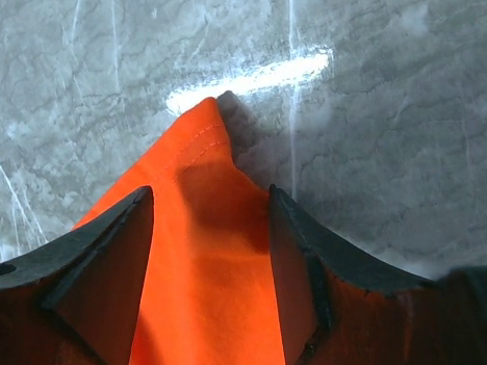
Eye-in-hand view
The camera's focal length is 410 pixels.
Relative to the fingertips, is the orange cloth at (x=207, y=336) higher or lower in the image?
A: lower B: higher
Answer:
A
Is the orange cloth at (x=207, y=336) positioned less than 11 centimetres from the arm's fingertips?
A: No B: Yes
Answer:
B
